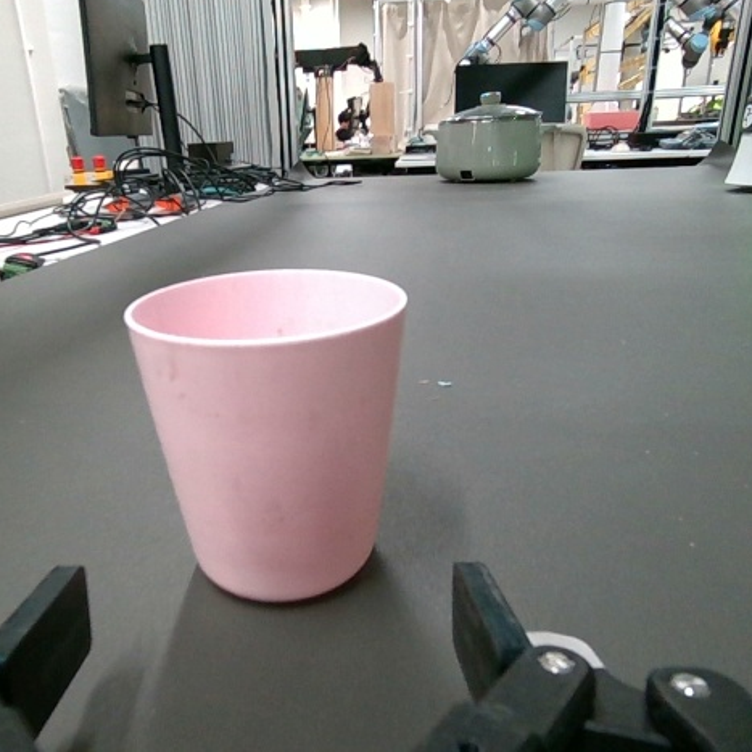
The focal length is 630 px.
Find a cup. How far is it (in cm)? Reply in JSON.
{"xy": [269, 430], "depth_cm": 14.6}
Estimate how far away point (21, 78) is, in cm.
243.1
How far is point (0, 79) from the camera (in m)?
2.451
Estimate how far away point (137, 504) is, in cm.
23.0
